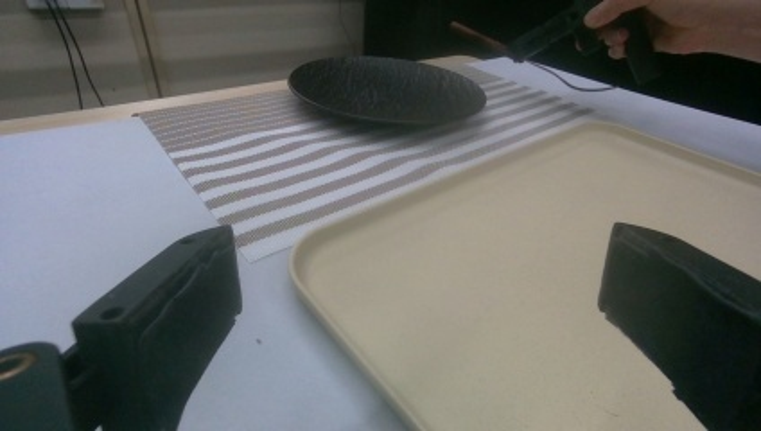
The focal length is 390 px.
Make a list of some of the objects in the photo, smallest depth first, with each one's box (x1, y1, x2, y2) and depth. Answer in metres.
beige plastic tray: [291, 124, 761, 431], 0.204 m
striped placemat: [140, 66, 590, 260], 0.301 m
black plate: [289, 56, 486, 126], 0.442 m

